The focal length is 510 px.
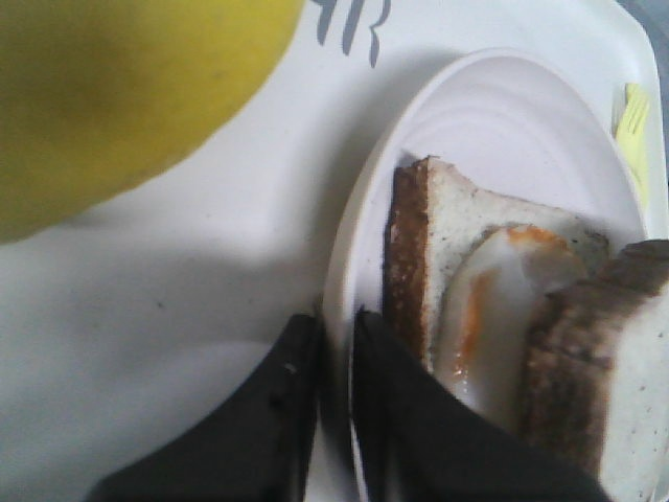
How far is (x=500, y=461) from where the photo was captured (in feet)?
0.208

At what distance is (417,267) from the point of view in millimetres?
145

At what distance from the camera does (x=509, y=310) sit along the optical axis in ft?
0.494

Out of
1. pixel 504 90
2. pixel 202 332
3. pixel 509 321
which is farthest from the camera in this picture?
pixel 504 90

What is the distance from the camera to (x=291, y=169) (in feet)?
0.492

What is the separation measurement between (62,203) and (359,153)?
0.345 feet

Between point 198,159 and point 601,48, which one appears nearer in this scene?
point 198,159

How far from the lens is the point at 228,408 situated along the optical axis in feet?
0.257

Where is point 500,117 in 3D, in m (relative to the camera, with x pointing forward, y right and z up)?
(0.193, 0.062, 0.041)

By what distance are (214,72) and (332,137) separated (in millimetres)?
86

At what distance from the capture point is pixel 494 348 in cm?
14.6

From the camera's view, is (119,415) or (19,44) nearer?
(19,44)

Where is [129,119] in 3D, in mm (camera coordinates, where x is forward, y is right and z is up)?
(73, -29, 15)

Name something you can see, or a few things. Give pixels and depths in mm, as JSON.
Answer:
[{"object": "yellow lemon", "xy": [116, 94], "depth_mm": 70}]

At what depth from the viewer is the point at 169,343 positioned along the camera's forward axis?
0.122 m

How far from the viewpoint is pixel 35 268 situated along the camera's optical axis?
4.10 inches

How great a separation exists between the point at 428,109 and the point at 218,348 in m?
0.099

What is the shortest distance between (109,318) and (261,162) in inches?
2.22
